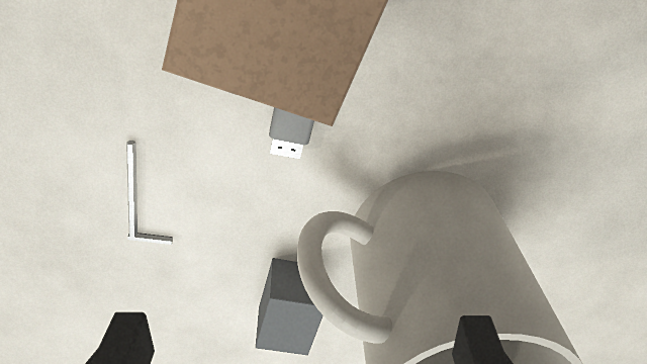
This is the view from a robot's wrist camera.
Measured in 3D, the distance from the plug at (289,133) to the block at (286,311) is 93 mm.
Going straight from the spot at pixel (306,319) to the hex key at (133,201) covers 105 mm.
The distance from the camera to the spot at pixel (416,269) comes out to 196 mm.
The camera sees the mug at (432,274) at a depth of 190 mm.
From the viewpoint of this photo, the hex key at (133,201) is 245 mm away.
